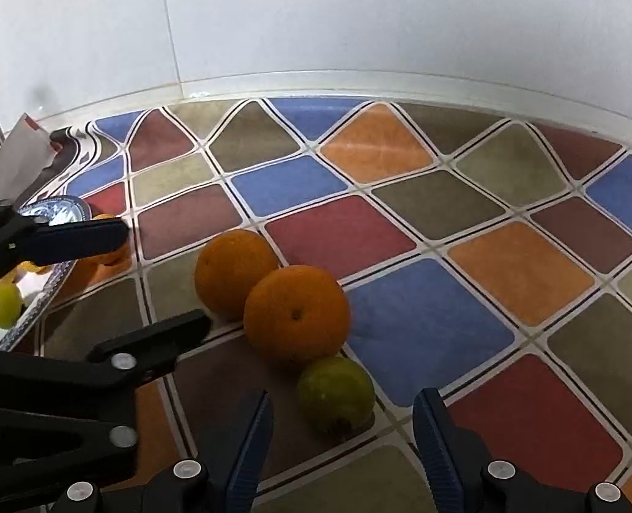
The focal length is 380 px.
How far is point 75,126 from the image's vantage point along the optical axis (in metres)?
0.37

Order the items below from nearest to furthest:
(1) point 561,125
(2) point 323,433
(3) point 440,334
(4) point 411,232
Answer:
(2) point 323,433 < (3) point 440,334 < (4) point 411,232 < (1) point 561,125

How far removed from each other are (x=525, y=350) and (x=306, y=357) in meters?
0.10

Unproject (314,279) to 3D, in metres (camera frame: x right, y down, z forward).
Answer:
(-0.001, 0.009, 0.145)

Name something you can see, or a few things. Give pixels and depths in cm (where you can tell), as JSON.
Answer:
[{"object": "blue-patterned plate", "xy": [52, 210]}, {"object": "small green fruit", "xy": [336, 394], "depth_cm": 12.2}]

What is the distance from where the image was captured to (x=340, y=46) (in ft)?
0.95

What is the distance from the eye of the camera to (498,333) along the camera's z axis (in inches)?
6.25

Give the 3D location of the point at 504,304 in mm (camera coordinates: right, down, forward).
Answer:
(94, 22, 171)

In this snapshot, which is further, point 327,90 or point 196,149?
point 196,149

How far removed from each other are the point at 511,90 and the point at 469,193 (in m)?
0.11

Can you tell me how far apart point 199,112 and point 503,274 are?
295mm

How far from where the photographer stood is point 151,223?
25.5 cm

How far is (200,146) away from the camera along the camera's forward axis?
0.34 metres

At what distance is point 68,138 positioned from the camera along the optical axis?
38.4 cm

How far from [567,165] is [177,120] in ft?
1.15

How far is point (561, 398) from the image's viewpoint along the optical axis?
0.13m

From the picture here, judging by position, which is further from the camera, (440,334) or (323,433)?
(440,334)

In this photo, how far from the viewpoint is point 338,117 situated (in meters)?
0.30
